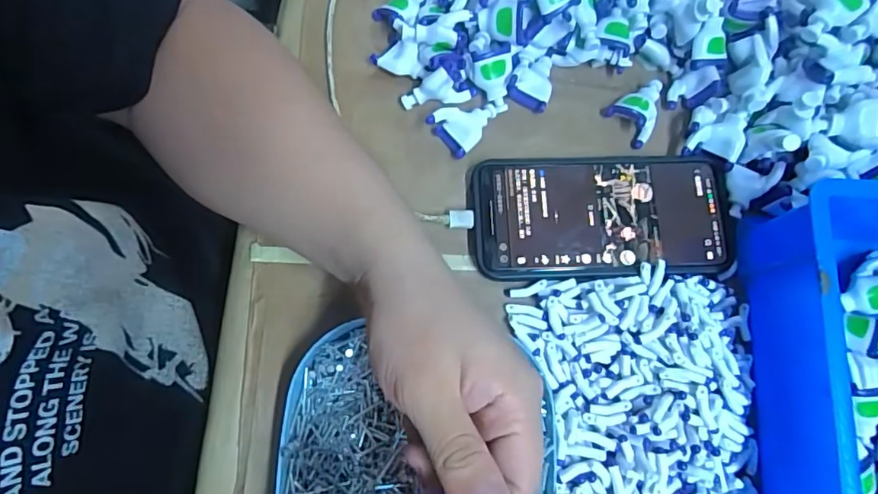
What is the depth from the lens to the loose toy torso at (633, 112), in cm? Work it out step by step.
Opposite edges: (657, 79), (632, 148)
Real size across the line of sight ≈ 4.9 cm
Size in the image = sqrt((657 - 632)^2 + (148 - 79)^2) = 73 px
Focal length ≈ 520 px
Distance from the camera = focal length * real size / size in the image = 520 * 4.9 / 73 = 34.9 cm
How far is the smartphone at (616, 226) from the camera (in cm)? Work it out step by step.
Opposite edges: (470, 229), (733, 222)
Real size across the line of sight ≈ 16.6 cm
Size in the image = sqrt((733 - 470)^2 + (229 - 222)^2) = 263 px
Distance from the camera = focal length * real size / size in the image = 520 * 16.6 / 263 = 32.8 cm
